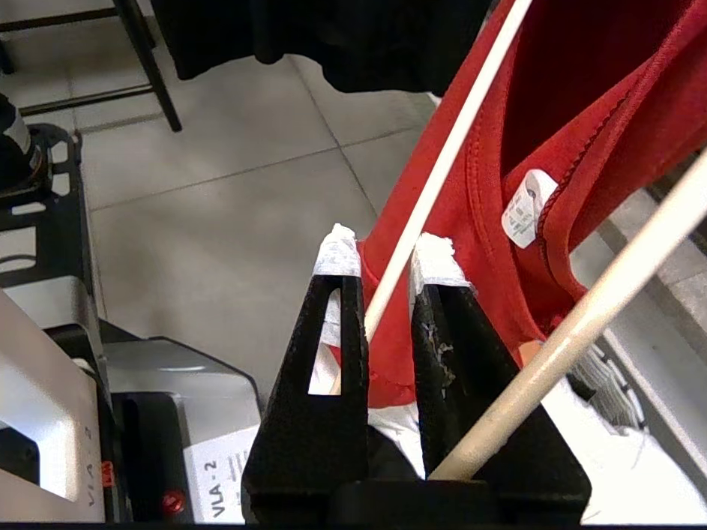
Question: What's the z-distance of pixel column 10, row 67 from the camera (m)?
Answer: 1.308 metres

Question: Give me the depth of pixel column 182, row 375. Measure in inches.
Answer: 25.1 inches

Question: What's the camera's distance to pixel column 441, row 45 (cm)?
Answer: 53.6 centimetres

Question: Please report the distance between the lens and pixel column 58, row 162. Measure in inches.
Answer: 21.5 inches

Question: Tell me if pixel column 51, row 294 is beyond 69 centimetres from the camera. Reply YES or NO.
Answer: NO

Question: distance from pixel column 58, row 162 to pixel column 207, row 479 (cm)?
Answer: 41.0 centimetres

